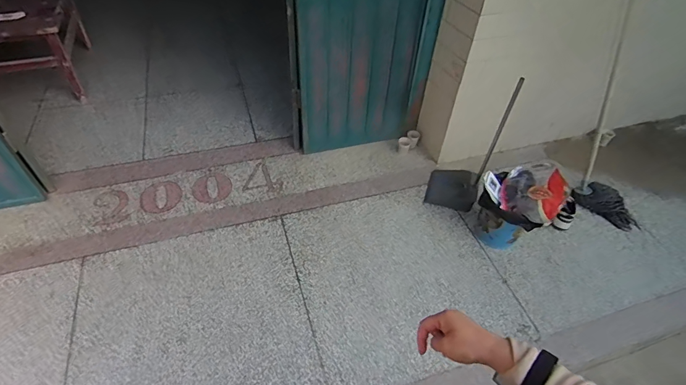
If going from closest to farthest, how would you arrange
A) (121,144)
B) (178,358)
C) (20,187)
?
(178,358) < (20,187) < (121,144)

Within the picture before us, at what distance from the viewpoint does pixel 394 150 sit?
2.078 m

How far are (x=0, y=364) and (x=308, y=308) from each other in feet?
3.549

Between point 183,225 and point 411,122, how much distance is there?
4.078 feet

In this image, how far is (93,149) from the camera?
6.738 ft

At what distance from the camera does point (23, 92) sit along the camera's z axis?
2.262 m

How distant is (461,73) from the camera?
5.438 feet

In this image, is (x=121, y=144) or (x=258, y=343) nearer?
(x=258, y=343)

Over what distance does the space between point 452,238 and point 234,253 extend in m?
0.955

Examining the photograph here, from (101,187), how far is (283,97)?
115.0cm

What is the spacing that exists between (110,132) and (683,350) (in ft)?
9.304

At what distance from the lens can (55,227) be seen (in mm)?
1715

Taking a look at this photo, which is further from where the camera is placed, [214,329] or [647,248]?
[647,248]

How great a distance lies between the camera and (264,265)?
1606 millimetres

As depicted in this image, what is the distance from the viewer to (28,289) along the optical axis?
1526 millimetres

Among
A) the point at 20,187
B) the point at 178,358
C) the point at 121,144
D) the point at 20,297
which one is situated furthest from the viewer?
the point at 121,144

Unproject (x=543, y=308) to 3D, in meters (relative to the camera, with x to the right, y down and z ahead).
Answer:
(0.798, 0.464, 1.531)

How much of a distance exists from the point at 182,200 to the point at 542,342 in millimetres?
1652

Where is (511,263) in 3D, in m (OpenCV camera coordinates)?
(0.723, 0.306, 1.650)

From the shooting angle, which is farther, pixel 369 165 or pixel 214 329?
pixel 369 165

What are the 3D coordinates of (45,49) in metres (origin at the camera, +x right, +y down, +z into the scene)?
(-1.548, -0.747, 2.000)

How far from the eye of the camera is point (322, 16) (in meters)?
1.595

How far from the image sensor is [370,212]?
179.6cm
